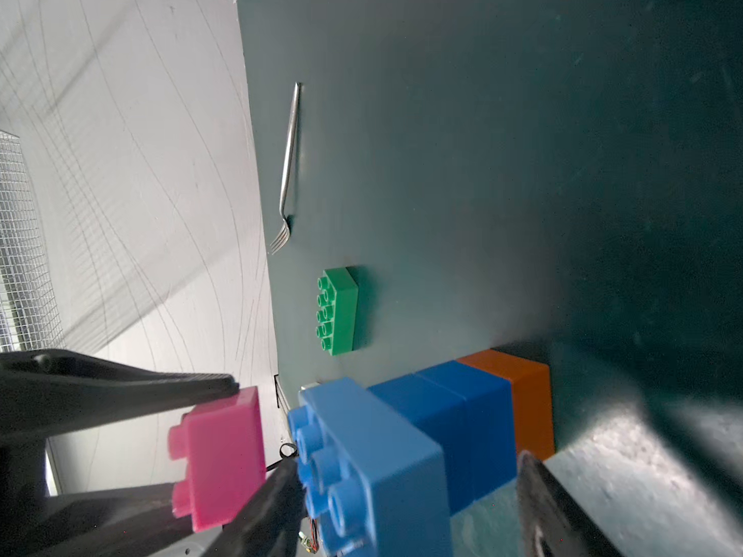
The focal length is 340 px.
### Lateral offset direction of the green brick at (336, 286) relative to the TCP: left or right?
left

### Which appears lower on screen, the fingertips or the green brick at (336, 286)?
the fingertips

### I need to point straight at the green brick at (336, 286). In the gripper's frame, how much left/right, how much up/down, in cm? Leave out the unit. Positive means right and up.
[-5.1, -3.3]

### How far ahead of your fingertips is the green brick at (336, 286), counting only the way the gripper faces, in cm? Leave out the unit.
18.1

